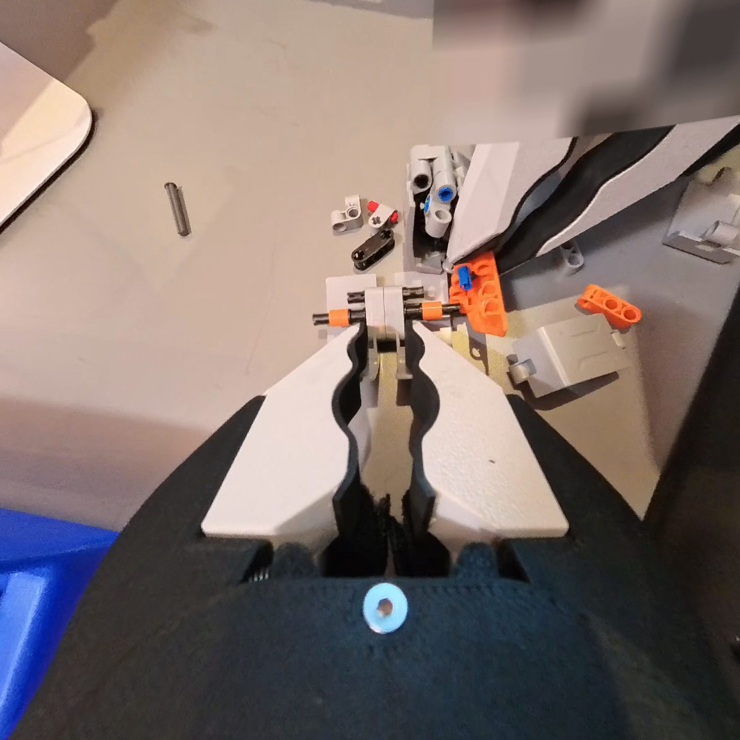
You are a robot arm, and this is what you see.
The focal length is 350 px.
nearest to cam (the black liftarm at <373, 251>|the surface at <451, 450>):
surface at <451, 450>
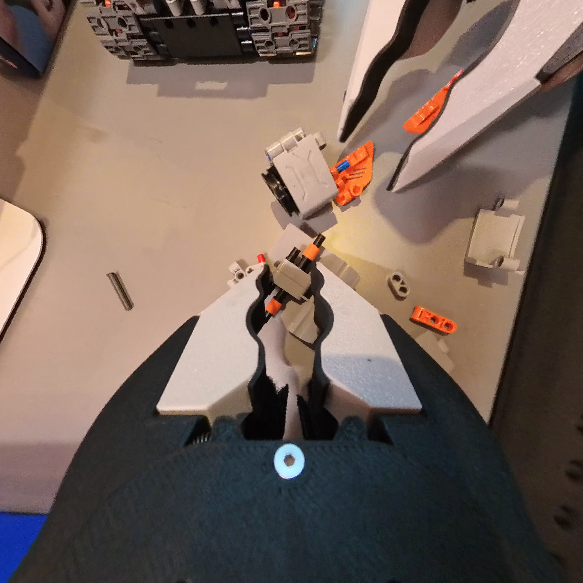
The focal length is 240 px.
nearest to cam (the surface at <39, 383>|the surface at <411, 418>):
surface at <411, 418>
